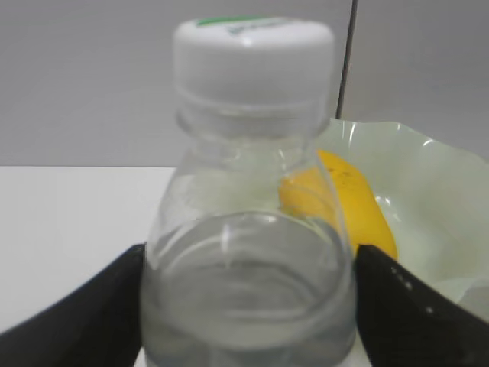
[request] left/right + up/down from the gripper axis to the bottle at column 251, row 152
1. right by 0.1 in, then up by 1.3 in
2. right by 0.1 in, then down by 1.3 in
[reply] 2.
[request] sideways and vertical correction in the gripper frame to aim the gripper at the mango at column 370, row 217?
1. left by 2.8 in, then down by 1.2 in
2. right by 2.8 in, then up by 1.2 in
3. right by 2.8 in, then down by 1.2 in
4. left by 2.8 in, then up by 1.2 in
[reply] 3.
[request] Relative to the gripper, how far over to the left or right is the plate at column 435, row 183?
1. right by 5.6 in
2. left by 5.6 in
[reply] 1.
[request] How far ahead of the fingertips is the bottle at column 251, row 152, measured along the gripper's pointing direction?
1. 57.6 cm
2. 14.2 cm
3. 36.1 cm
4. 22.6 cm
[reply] 4.
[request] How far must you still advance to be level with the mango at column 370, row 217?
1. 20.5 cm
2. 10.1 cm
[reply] 2.
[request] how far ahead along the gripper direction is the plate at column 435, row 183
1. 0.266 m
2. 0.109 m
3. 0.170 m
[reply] 3.
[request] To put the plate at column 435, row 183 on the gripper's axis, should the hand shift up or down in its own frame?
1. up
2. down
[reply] 2.
